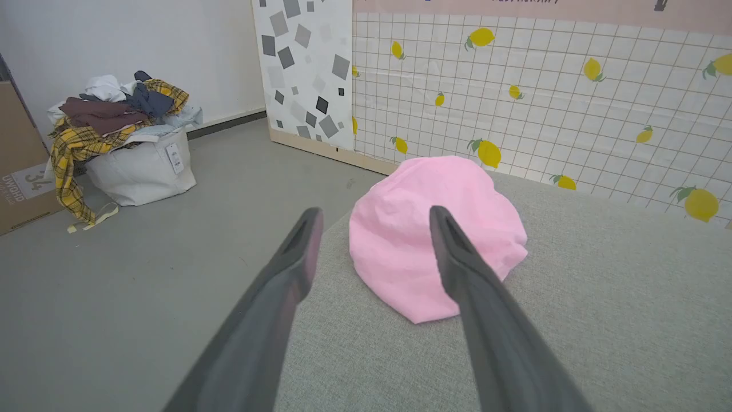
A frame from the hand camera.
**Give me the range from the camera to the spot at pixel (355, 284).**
29.3 cm or so.

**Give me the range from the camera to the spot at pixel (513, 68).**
83.5 cm or so.

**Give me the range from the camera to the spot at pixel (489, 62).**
85.9 cm or so.

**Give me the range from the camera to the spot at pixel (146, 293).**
74.3 cm or so.

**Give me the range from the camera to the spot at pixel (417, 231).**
28.1 cm or so.

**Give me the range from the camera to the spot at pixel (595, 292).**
26.8 cm or so.

